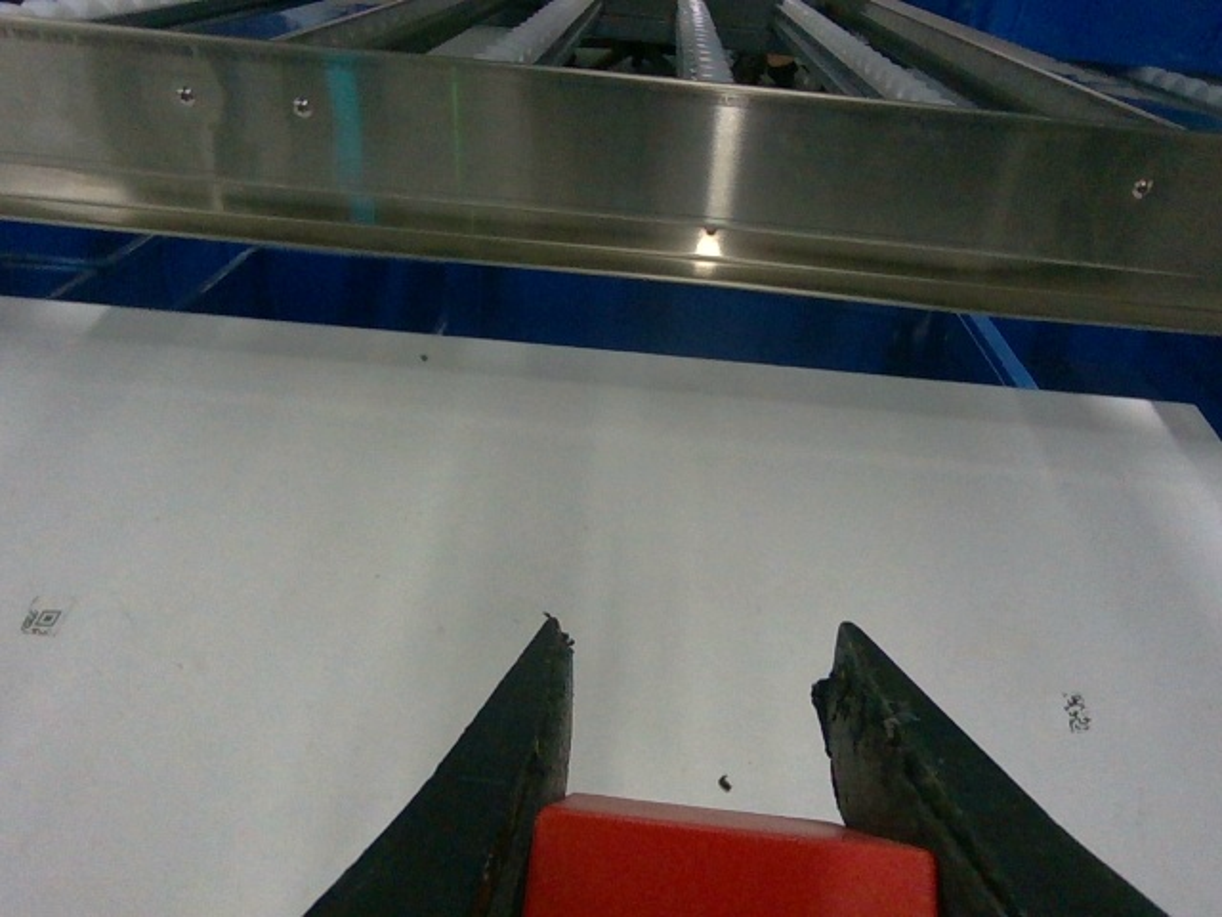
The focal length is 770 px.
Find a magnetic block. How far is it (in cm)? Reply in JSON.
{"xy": [732, 862], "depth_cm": 6.4}
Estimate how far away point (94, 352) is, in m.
0.469
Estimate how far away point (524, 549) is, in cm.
38.3
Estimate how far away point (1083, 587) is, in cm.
39.4
